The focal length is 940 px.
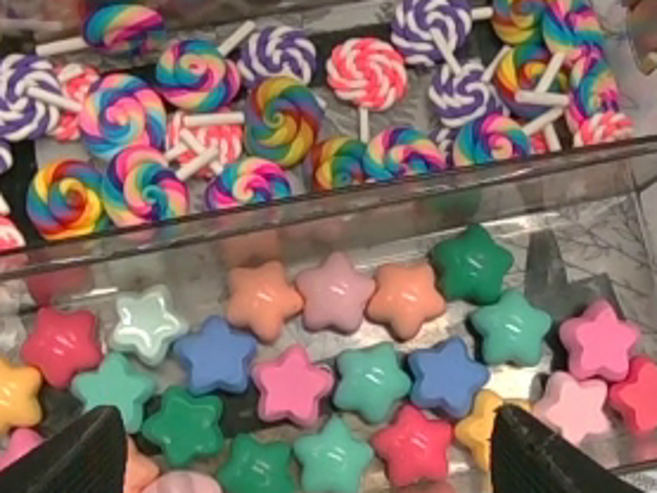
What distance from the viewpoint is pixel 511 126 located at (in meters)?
0.290

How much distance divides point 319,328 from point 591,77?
11.5 cm

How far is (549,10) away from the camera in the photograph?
0.975 feet

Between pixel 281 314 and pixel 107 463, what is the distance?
14.3 centimetres

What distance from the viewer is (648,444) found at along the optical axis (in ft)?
0.841

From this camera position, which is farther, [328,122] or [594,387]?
[328,122]

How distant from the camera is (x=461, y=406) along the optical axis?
26.9 cm

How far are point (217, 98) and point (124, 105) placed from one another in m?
0.029

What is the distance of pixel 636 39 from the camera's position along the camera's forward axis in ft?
0.924

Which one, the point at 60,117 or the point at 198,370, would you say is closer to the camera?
the point at 198,370

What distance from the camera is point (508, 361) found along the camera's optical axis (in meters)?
0.277

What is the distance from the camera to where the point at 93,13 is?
0.281m

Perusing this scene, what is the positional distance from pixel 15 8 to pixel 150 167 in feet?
0.192

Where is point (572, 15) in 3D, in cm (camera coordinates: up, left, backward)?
(7.2, -7.7, -29.9)

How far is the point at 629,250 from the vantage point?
0.977 ft

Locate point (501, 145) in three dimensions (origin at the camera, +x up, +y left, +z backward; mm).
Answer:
(31, -53, -289)

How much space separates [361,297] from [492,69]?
0.085m

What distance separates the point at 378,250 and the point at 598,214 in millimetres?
73

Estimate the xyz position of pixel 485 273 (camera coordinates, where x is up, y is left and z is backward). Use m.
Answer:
(-0.008, -0.047, -0.280)

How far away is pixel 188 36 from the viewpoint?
1.003ft

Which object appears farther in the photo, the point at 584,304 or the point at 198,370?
the point at 584,304
